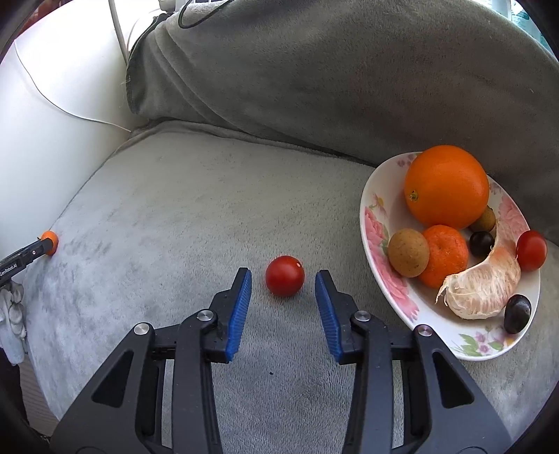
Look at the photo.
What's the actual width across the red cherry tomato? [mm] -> 24 mm
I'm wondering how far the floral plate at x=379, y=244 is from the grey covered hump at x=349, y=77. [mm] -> 130 mm
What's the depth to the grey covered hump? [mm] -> 137 mm
